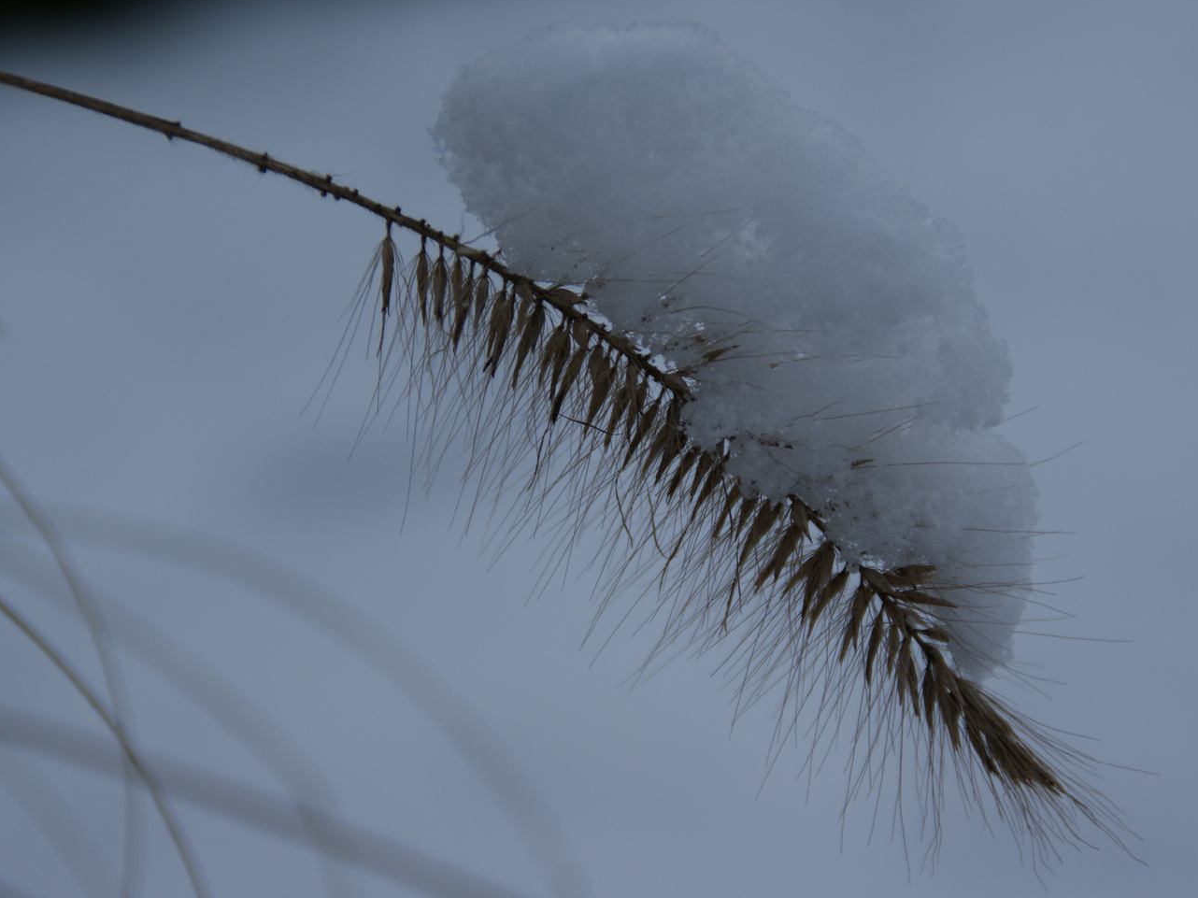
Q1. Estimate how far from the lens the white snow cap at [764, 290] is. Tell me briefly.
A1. 9.1 cm.

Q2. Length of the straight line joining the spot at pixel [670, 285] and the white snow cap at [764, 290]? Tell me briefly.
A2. Somewhere around 0.9 cm.

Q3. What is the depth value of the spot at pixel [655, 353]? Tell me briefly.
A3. 9.5 cm.

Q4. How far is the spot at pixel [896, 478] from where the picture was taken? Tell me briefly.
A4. Around 9.1 cm.

